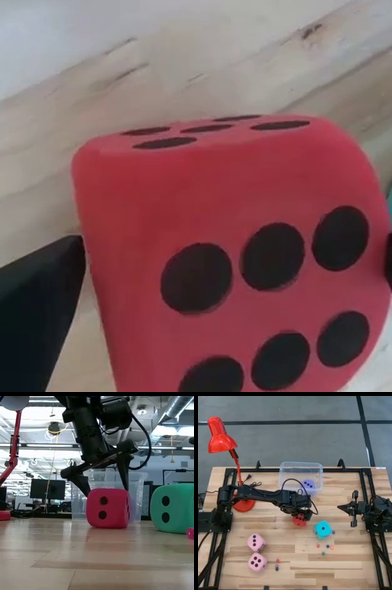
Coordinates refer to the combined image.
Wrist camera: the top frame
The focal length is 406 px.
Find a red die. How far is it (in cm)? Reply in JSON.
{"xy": [236, 265], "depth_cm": 9.0}
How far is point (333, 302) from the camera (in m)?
0.10
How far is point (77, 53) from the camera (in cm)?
14.5
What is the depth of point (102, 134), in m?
0.15
